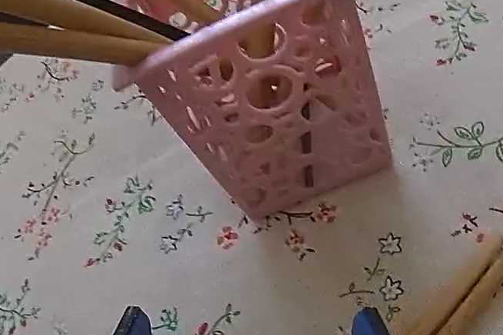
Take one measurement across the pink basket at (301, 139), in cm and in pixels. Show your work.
Real span ≈ 6.7 cm
Edge pixels: (153, 104), (358, 19)
Span in pixels = √((358 - 153)² + (104 - 19)²) = 222 px
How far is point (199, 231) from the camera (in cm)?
21.5
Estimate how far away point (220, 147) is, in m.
0.167
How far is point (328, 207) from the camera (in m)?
0.198
